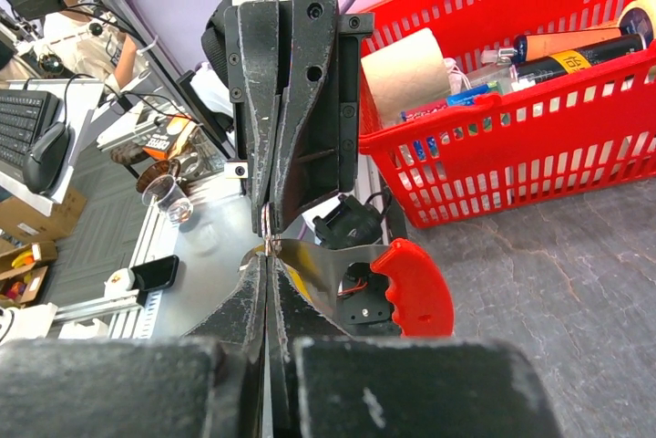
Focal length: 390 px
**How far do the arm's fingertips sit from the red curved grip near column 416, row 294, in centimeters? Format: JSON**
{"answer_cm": 6.0}

